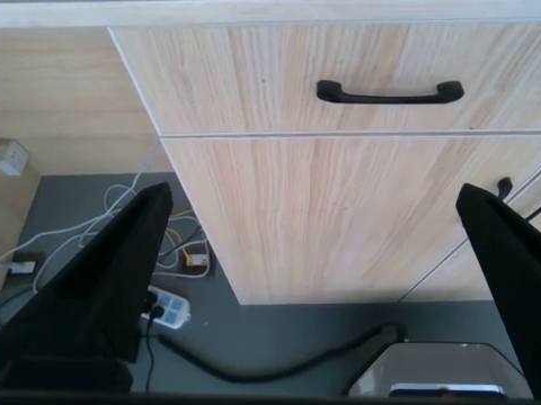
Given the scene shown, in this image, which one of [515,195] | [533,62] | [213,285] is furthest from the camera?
[213,285]

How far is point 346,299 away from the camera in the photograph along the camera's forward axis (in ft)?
3.153

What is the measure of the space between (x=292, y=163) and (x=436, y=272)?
20.33 inches

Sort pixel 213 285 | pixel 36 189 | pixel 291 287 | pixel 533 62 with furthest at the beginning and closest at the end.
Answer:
pixel 36 189 > pixel 213 285 > pixel 291 287 > pixel 533 62

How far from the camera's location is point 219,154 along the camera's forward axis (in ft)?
1.365

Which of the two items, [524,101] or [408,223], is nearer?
[524,101]

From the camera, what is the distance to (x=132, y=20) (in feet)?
0.897

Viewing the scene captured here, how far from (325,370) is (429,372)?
30.9 centimetres

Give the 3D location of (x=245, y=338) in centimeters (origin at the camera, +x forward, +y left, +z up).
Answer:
(99.2, 6.4, -35.8)

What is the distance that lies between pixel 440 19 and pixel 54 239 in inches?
45.77

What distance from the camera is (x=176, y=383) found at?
0.953 meters

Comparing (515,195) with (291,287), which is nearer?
(515,195)

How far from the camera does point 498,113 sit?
0.354 meters

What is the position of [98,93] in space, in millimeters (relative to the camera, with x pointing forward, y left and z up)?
(936, 411, 262)

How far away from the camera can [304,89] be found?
1.090 feet

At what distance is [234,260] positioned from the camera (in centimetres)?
69.4

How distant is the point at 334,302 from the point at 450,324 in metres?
0.325

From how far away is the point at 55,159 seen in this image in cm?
116.3

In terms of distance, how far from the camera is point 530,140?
0.391m

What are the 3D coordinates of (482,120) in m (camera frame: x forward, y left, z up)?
(0.364, -0.212, 0.081)

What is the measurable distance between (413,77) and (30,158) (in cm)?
118.2

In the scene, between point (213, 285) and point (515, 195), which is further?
point (213, 285)

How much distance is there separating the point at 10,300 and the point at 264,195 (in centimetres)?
94.9
